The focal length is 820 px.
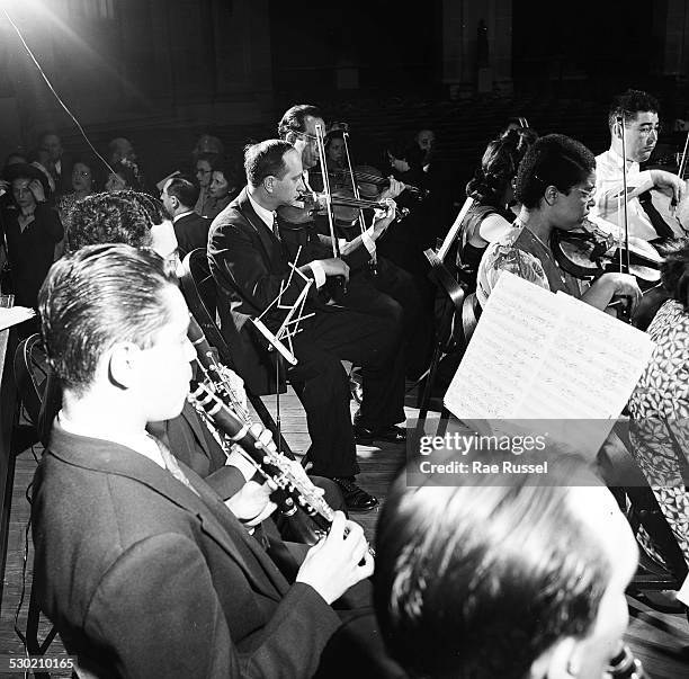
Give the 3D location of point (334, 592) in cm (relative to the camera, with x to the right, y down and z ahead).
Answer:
(-2, 46, 150)

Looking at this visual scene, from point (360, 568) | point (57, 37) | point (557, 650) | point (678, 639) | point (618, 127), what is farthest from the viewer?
point (57, 37)

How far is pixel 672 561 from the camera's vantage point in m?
2.13

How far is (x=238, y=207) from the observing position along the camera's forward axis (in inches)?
141

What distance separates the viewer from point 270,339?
324cm

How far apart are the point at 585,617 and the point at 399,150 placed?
605cm

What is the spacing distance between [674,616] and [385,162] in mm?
6157

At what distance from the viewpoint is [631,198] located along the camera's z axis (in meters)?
4.36

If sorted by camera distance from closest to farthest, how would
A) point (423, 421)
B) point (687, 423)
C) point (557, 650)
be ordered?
point (557, 650) → point (687, 423) → point (423, 421)

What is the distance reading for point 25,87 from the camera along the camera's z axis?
10398 millimetres

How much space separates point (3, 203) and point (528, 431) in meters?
4.68

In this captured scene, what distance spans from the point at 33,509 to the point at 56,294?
0.36m

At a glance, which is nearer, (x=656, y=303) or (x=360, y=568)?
(x=360, y=568)

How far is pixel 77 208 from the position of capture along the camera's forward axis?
89.4 inches

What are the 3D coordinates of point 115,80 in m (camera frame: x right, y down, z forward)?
(-4.05, -4.58, 14.44)

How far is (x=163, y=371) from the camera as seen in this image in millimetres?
1350

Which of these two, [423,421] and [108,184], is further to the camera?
[108,184]

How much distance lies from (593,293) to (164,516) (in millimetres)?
1776

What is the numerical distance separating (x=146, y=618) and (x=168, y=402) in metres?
0.36

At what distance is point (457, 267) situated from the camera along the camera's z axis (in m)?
4.23

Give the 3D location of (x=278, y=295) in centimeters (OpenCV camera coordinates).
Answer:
(-27, -18, 336)

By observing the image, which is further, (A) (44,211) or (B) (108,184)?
(B) (108,184)

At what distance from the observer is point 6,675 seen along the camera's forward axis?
2287 mm
